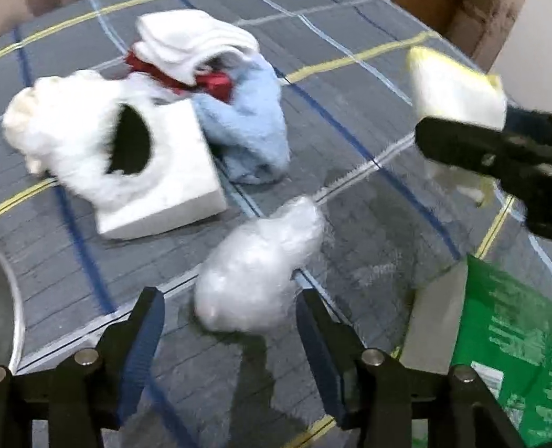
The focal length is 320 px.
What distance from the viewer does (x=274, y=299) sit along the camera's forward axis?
0.156 m

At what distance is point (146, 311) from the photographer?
0.095 metres

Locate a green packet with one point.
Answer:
(518, 355)

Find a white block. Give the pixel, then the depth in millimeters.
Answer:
[167,182], 159 millimeters

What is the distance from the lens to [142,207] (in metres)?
0.157

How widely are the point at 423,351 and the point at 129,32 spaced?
0.379m

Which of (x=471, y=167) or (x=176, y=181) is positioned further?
(x=176, y=181)

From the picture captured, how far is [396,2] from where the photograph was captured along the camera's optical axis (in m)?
0.749

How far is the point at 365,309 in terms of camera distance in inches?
7.12

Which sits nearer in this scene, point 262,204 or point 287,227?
point 287,227

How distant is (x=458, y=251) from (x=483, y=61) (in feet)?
4.603

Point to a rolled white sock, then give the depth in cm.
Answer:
(193,40), 16.7 cm

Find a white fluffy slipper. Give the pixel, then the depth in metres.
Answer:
(83, 129), 0.128 metres

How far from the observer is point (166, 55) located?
0.177 m

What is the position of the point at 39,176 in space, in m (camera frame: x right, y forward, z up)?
(-0.168, 0.183, 0.033)

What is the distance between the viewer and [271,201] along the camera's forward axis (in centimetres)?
20.7

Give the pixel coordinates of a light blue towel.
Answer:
(256, 124)

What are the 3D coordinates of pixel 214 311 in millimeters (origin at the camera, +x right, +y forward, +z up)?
(-28, 145, -41)

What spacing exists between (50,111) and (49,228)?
0.082 m

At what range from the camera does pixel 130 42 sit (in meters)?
0.267

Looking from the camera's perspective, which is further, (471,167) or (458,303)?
(458,303)

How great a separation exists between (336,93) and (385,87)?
0.210 feet
